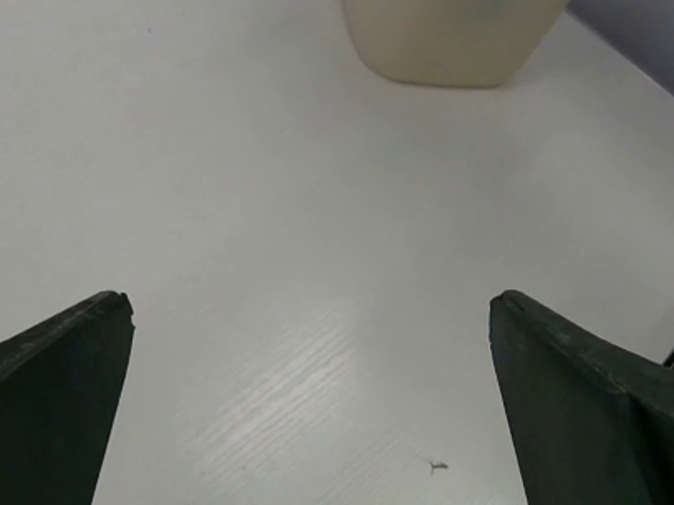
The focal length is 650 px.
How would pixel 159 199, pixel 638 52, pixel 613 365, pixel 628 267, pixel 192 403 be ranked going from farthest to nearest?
pixel 638 52, pixel 628 267, pixel 159 199, pixel 192 403, pixel 613 365

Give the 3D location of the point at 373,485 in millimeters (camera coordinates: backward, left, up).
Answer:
(-411, -23, -146)

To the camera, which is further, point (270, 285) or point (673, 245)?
point (673, 245)

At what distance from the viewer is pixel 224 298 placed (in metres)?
0.45

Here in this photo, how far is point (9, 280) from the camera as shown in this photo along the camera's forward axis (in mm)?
419

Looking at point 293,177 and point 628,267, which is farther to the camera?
point 628,267

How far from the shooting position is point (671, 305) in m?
0.56

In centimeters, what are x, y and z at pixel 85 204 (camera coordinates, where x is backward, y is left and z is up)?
(-46.2, 18.0, 3.5)

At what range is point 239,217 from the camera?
0.49m

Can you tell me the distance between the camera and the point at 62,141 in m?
0.48

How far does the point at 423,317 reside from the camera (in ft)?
1.59

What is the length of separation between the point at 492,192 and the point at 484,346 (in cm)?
15.2

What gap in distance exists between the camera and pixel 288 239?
1.612 ft

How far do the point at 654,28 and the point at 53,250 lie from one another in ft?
2.30

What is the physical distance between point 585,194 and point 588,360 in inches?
21.30

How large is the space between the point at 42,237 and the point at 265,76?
243mm

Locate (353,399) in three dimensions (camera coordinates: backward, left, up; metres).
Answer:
(-0.437, -0.011, -0.098)

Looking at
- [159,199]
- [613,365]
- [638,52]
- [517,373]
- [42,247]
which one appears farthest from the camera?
[638,52]

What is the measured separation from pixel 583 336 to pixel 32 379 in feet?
0.30

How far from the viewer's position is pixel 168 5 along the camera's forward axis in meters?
0.59

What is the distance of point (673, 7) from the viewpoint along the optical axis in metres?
0.72

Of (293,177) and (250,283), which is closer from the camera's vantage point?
(250,283)
